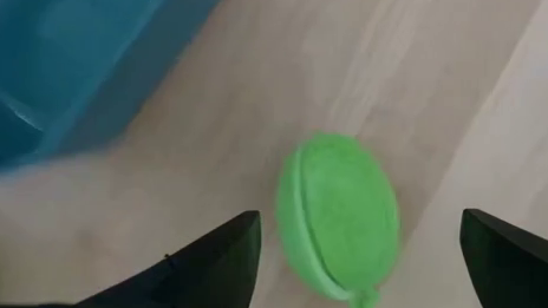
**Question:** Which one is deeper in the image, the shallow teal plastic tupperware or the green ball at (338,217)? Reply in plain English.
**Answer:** The shallow teal plastic tupperware, I'd say.

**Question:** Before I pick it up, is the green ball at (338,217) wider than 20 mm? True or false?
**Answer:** true

